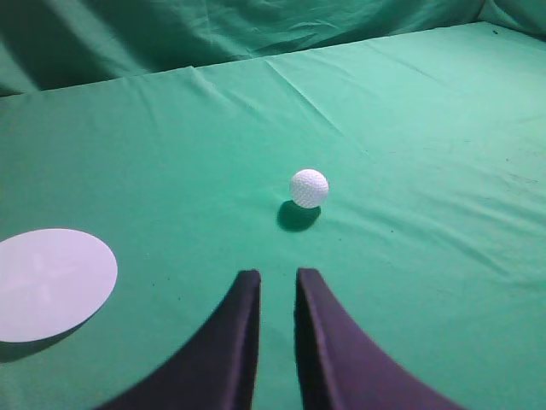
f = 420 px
If you swept your gaze across the photo from one side edge to the other, which edge, right or left, should you start from to reach the round white plate at pixel (57,272) as late as possible?
right
Of right or left, which half of the picture lacks the round white plate at pixel (57,272)?
right
